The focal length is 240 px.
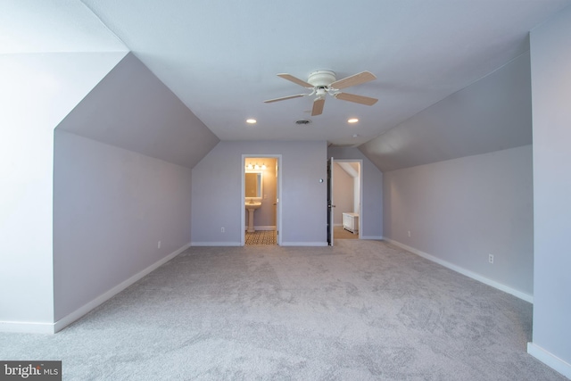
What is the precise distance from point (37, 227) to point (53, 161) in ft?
1.89

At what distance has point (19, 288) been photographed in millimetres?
2102

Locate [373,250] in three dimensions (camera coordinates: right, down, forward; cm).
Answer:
(184, 125, 511)

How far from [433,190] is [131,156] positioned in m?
4.83

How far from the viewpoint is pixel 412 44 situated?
197 cm

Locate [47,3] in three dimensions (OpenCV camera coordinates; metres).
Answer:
(-1.49, -1.17, 1.53)

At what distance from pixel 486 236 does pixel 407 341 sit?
2264 mm

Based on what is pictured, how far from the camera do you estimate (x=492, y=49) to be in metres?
2.05

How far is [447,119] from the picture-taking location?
333 centimetres

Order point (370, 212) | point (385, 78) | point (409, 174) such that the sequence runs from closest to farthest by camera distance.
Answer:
point (385, 78), point (409, 174), point (370, 212)

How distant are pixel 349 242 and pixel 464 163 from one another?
2.97 meters

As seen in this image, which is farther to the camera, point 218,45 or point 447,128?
point 447,128

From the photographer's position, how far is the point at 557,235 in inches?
64.7

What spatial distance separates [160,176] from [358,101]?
3236 millimetres

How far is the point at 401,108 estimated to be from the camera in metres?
3.42

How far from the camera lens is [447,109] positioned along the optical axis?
3.19 m

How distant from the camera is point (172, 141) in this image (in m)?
3.84

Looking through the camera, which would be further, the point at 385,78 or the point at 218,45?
the point at 385,78

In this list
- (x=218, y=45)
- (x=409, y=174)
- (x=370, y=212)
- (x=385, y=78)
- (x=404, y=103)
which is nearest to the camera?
(x=218, y=45)

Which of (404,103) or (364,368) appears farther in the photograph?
(404,103)

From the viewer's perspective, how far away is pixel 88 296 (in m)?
2.46

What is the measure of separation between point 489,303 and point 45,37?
4807mm

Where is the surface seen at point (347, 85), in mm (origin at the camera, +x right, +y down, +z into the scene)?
(550, -933, 2164)
